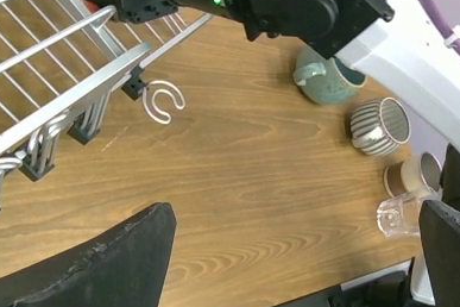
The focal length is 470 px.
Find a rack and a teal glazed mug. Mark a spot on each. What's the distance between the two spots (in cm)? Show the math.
Rack: pixel (61, 57), depth ≈ 47.9 cm
Teal glazed mug: pixel (325, 81), depth ≈ 72.0 cm
Difference across the image ≈ 28.7 cm
Depth difference = 72.0 − 47.9 = 24.1 cm
Total distance = √(difference across the image² + depth difference²) = √(28.7² + 24.1²) = 37.5 cm
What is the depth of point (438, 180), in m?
0.852
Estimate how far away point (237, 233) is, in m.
0.598
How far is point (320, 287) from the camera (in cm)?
67.8
